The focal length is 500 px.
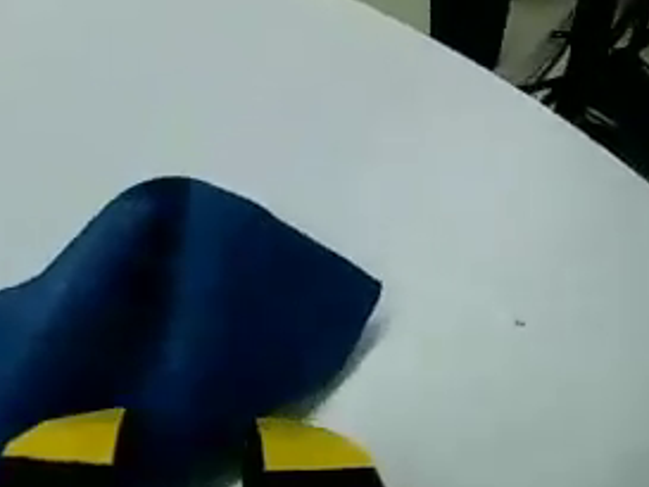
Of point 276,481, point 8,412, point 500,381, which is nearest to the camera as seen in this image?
point 276,481

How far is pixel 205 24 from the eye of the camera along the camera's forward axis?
27.1 cm

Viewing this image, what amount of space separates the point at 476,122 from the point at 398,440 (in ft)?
0.452

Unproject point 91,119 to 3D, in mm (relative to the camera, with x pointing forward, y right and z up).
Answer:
(227, -116, 62)

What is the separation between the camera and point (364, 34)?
0.255m

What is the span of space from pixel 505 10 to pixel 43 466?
152.4cm

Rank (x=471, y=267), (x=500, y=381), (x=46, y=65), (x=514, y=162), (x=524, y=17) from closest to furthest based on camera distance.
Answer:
1. (x=500, y=381)
2. (x=471, y=267)
3. (x=514, y=162)
4. (x=46, y=65)
5. (x=524, y=17)

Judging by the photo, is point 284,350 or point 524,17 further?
point 524,17

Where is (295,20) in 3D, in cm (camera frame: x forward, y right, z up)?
(26.7, -1.2, 12.6)

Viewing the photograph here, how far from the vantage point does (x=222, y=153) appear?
0.684 ft

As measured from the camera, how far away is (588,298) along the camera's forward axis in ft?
0.535

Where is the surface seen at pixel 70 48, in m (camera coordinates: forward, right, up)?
(0.271, -0.157, 0.124)

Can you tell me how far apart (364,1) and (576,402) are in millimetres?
1786

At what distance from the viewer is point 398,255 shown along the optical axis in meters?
0.177

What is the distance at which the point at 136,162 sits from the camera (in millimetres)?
209

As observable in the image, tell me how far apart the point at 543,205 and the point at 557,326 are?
0.051 m

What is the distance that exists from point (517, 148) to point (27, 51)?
0.305 metres

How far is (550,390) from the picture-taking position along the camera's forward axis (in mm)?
146

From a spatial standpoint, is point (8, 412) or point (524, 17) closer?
point (8, 412)

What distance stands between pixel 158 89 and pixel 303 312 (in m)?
0.155

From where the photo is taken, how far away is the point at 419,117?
0.216m

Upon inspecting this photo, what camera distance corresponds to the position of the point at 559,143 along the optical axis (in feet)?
0.668
